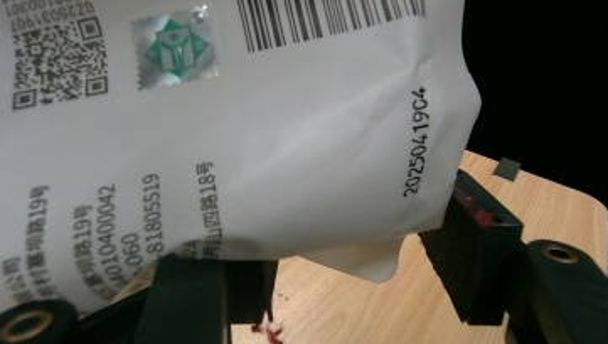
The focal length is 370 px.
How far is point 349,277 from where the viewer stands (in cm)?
23.9

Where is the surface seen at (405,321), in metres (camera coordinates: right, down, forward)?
(0.060, 0.088, 0.214)

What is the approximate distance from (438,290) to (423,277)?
13mm

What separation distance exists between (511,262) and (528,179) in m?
0.35

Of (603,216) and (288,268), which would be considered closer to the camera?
(288,268)

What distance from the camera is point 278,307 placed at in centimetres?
21.6

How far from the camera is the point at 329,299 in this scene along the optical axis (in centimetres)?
22.3

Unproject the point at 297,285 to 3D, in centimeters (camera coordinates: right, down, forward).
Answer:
(-0.4, 7.2, 23.1)

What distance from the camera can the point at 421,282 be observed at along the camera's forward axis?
23.9cm

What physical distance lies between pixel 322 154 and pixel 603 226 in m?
0.36

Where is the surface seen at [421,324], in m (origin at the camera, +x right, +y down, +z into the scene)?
(0.070, 0.090, 0.212)

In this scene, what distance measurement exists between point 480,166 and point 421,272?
0.18 metres

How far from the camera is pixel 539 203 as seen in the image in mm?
327

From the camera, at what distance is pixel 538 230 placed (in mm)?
295

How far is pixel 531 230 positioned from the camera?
0.29 m

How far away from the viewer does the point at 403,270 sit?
0.25 meters

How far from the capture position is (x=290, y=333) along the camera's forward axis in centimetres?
20.3

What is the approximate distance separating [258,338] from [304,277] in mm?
50

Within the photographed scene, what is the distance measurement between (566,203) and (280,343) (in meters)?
0.30
